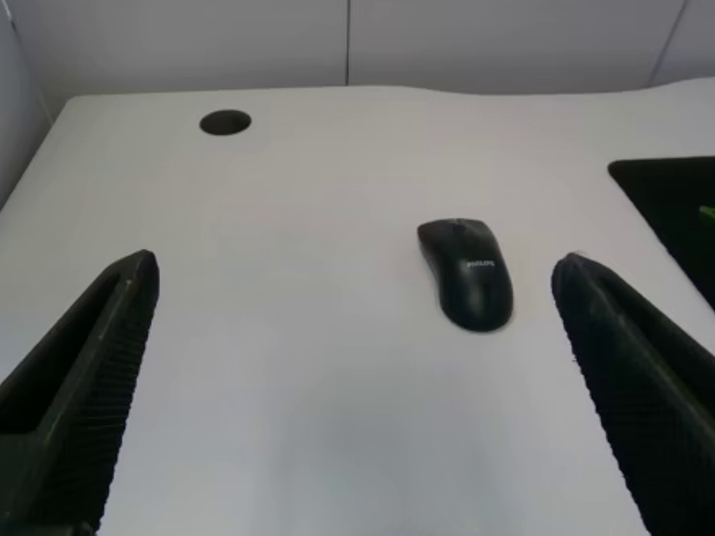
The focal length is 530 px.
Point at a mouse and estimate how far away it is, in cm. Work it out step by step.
Location: (466, 272)
Edge pixels: (438, 284), (504, 261)
Size in pixels = √((504 − 438)² + (284 − 261)²) = 70 px
Actual size ≈ 5.1 cm
Distance = focal length × actual size / size in pixels = 530 × 5.1 / 70 = 38.6 cm
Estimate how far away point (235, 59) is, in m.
0.66
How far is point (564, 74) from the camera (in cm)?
68.0
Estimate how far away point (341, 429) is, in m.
0.33
